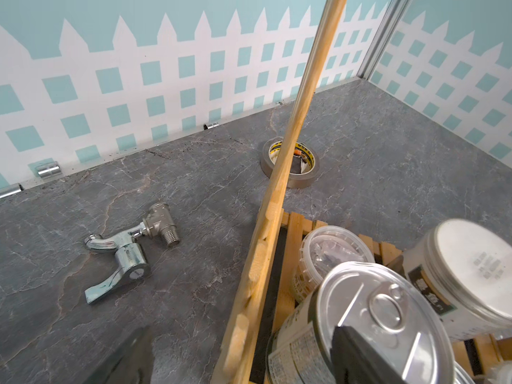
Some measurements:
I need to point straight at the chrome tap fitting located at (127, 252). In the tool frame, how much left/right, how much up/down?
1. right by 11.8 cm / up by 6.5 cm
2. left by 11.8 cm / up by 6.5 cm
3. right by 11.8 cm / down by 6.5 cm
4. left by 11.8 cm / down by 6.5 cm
4. left by 11.8 cm / down by 6.5 cm

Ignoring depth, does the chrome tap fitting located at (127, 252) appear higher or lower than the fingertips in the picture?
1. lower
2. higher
2. higher

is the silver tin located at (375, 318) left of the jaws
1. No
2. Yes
1. No

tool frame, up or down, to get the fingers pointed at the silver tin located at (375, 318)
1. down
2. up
1. down

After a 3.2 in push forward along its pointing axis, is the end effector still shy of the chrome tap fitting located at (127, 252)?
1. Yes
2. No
1. Yes

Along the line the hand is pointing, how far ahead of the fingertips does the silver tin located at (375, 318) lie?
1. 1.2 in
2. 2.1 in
1. 1.2 in

